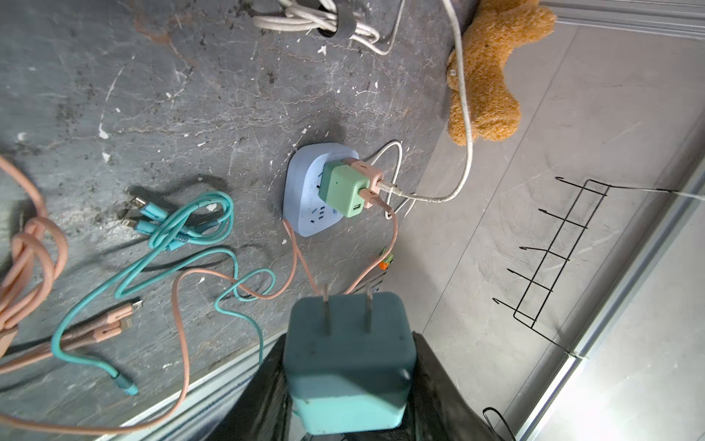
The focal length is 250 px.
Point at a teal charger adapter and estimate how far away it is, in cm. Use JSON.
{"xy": [349, 350], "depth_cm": 7.7}
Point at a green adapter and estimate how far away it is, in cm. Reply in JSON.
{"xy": [343, 181], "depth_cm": 24.3}
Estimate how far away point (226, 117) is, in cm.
18.7
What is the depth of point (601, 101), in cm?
54.1
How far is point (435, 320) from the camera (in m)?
0.722
